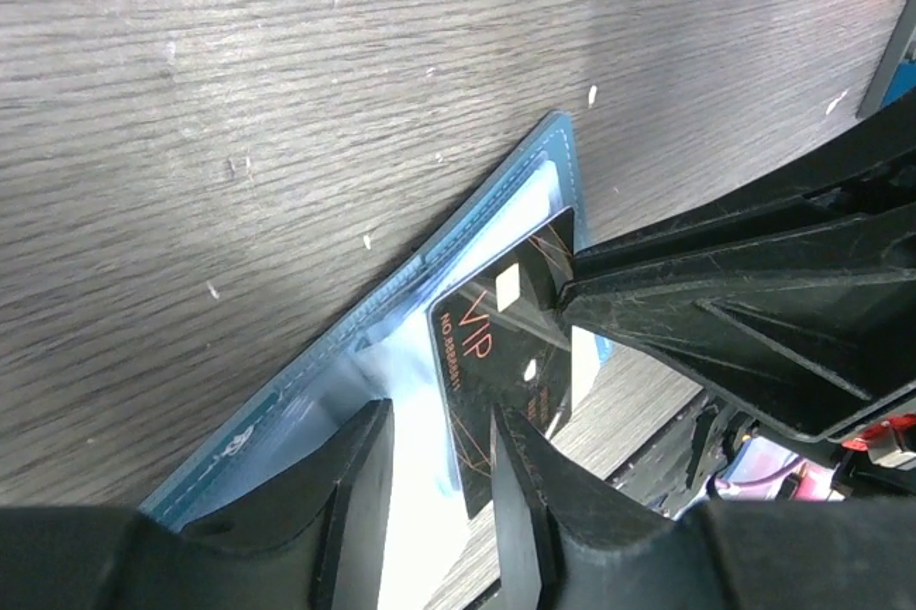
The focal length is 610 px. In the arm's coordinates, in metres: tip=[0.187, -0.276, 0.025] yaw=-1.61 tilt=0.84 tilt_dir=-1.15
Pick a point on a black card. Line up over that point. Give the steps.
Black card: at (500, 334)
Spot straight below the gripper: (414, 401)
Offset right in the picture ≈ 0.029 m
Offset up in the picture ≈ 0.009 m
Picture right, in the arm's axes = (cos(yaw), sin(yaw)) = (cos(-1.61), sin(-1.61)) = (-0.039, -0.999)
Picture up, in the arm's axes = (-sin(yaw), cos(yaw)) = (0.999, -0.039)
Move = offset right × picture right + offset up × picture up = 0.029 × (-0.039, -0.999) + 0.009 × (0.999, -0.039) = (0.008, -0.029) m
Target = tip + move = (0.187, -0.276) + (0.008, -0.029) = (0.195, -0.305) m
Length of the move = √(0.008² + (-0.029)²) = 0.030 m
Already lined up (within 0.02 m)? 0.030 ≥ 0.02, so no
